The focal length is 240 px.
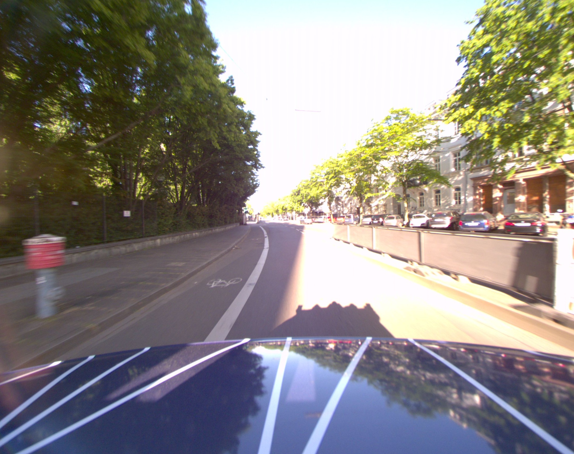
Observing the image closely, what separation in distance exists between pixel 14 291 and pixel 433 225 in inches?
926

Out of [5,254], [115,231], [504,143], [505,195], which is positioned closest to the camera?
[5,254]

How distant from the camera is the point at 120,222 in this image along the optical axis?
11693 mm

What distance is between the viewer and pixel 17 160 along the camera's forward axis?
6188 millimetres

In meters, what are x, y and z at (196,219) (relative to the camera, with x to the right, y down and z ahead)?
(-7.58, -0.62, 19.79)

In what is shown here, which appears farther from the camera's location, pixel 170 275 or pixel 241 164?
pixel 241 164

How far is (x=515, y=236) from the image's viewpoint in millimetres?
14362

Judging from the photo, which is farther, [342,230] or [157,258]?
[342,230]

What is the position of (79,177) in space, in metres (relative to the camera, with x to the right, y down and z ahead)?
(-7.02, -1.69, 8.03)

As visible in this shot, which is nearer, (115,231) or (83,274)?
(83,274)

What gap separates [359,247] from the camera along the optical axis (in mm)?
9440

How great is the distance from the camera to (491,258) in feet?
12.8

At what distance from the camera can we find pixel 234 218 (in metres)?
39.5

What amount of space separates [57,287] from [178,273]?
2655 mm

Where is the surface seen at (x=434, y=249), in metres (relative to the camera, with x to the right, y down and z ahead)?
(3.27, 0.50, 5.21)

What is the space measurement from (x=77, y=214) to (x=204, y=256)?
4.62m

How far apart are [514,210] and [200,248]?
2518cm

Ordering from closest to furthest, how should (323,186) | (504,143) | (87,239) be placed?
(87,239) < (504,143) < (323,186)

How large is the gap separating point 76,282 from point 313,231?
59.8ft

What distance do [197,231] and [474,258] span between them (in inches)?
688

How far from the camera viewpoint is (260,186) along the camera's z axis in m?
36.0

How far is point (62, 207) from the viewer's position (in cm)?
793

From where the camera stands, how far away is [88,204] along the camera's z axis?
31.8 ft
